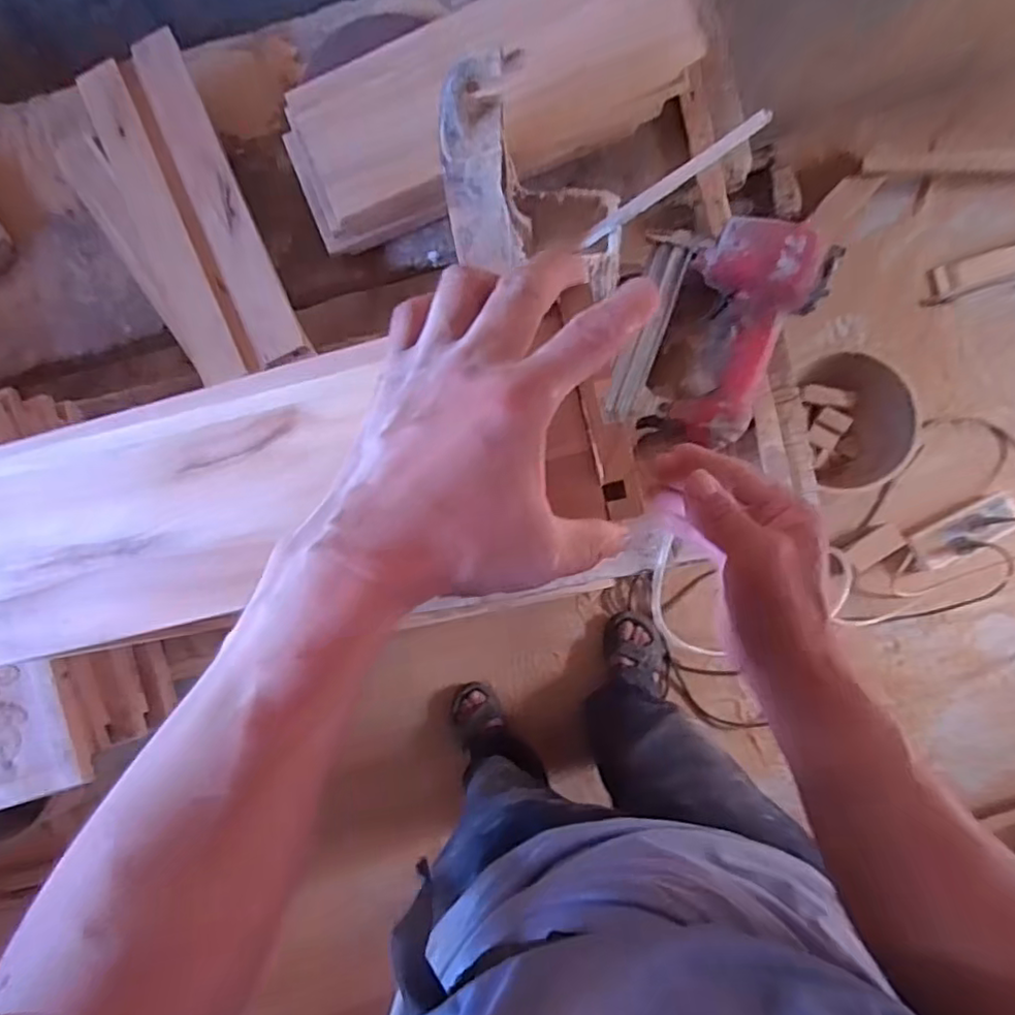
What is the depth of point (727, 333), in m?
0.577
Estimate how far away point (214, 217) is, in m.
0.639
